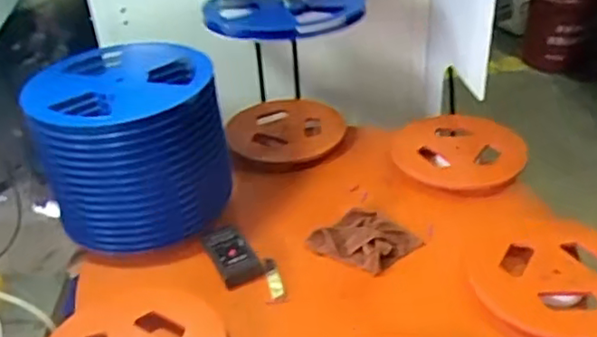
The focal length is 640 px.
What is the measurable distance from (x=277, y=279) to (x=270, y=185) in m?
0.282

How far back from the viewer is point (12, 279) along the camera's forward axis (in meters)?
1.190

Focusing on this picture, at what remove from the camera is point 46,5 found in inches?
75.26

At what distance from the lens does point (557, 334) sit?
3.089 feet

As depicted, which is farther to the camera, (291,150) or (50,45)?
(50,45)

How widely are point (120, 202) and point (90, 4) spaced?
0.643 m

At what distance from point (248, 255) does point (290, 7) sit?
0.510 meters

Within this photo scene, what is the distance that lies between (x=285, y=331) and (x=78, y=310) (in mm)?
336

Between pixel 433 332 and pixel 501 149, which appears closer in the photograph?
pixel 433 332

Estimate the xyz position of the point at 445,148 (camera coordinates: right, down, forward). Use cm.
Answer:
(31.2, -4.3, 134.9)

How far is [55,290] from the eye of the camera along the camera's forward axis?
123.6cm

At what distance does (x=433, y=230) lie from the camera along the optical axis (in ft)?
3.799

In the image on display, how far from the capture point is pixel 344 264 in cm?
109.1

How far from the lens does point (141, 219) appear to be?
114.4cm

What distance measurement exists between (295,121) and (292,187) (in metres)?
0.232

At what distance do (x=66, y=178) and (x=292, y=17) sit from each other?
530 millimetres

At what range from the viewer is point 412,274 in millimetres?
1073

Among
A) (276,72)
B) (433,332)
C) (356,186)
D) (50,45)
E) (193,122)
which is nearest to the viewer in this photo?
(433,332)

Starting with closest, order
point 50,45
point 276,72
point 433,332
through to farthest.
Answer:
point 433,332, point 276,72, point 50,45

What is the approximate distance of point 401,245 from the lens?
44.92 inches

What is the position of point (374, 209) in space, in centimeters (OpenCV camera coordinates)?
(14.4, 7.9, 121.6)

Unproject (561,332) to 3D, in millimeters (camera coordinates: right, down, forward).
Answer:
(390, 242, 943)

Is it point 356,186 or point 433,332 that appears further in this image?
point 356,186
